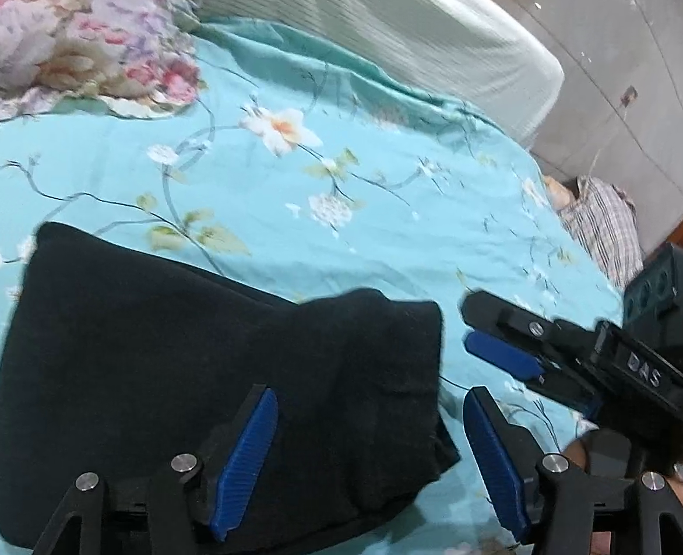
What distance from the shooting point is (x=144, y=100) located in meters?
0.340

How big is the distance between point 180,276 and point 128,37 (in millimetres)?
360

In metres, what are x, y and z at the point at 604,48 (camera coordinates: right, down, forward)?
(0.897, -0.836, 0.817)

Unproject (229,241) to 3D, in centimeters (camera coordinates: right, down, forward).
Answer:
(-9.0, -3.0, 28.1)

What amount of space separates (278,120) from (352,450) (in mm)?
419

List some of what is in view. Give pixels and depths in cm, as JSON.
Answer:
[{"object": "turquoise flowered bedspread", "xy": [214, 181], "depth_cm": 32.1}, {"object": "black pants", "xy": [191, 402], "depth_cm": 13.8}]

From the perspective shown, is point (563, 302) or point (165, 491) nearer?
point (165, 491)

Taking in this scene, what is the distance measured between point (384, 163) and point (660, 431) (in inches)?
16.95

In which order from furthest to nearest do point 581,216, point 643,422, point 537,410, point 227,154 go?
point 581,216 → point 227,154 → point 537,410 → point 643,422

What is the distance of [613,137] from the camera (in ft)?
3.822

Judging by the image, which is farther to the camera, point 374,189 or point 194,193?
point 374,189

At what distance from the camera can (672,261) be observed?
0.137 meters

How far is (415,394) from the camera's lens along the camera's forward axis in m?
0.156

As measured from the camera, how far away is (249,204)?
322 millimetres

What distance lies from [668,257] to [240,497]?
233 millimetres

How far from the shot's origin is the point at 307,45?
1.636ft

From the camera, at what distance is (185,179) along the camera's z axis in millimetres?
304

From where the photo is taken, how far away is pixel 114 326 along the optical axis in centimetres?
13.6
